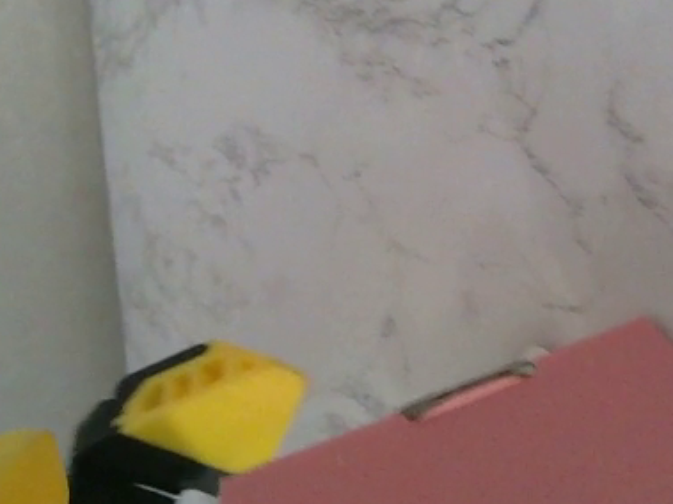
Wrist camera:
Query: Determine whether the pink panel @ <514, 496> is located at a distance greater than 20 centimetres from the camera. Write 1 for yes and 0 for no.
Result: 0
Query: When you look at this photo, can you tell me which of the two, pixel <478, 48> or pixel <63, 313>, is positioned farther away from the camera that took it?
Result: pixel <63, 313>
Query: In the actual world, pixel <274, 15> is how far from the pink panel @ <514, 496>, in centimetres? Digits only.
Result: 29.4
